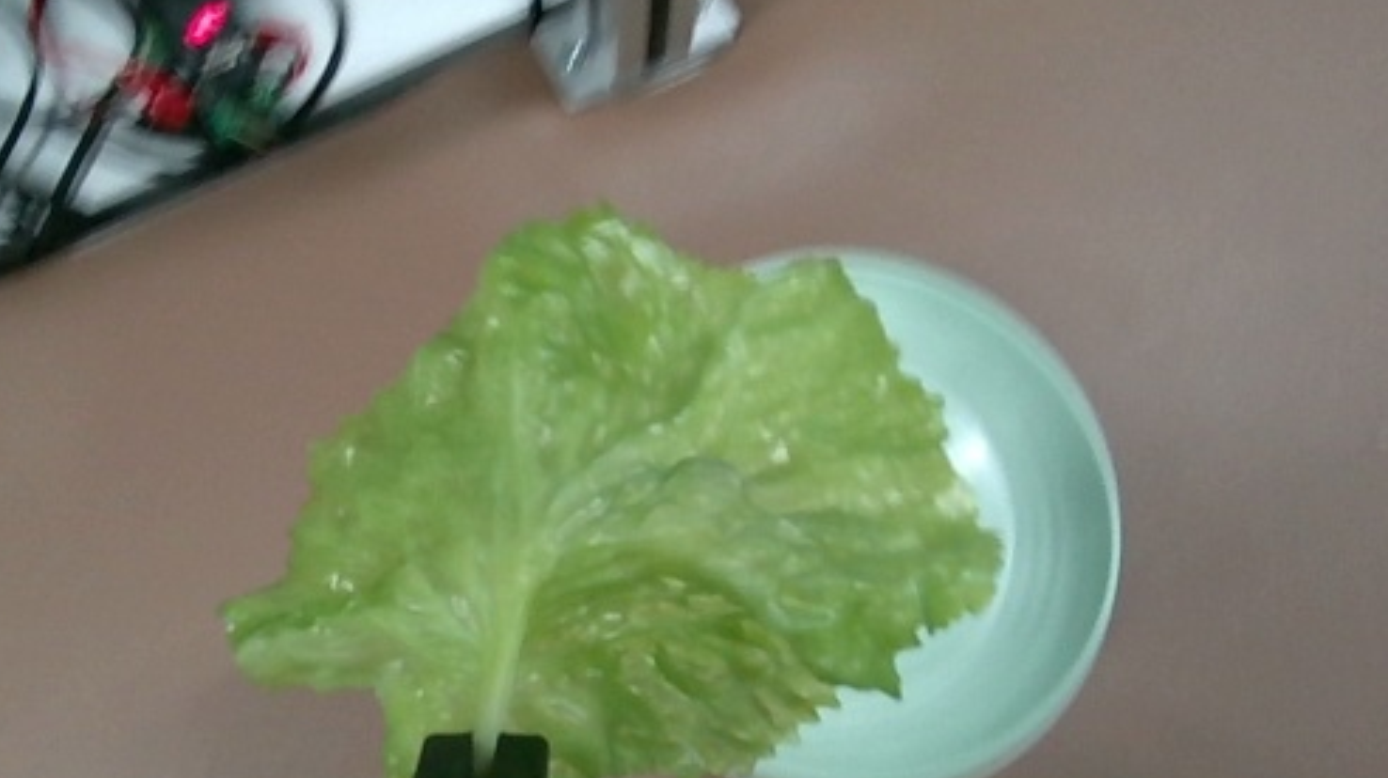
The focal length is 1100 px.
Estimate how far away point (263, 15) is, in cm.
49.1
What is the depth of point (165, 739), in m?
0.415
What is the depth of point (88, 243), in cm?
46.2
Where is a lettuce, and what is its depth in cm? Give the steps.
Pixel: (650, 505)
Edges: (419, 352), (809, 720)
Size in the image = sqrt((809 - 419)**2 + (720 - 352)**2) = 536 px
Real size ~ 8.9 cm
Depth = focal length * real size / size in the image = 1100 * 8.9 / 536 = 18.3 cm
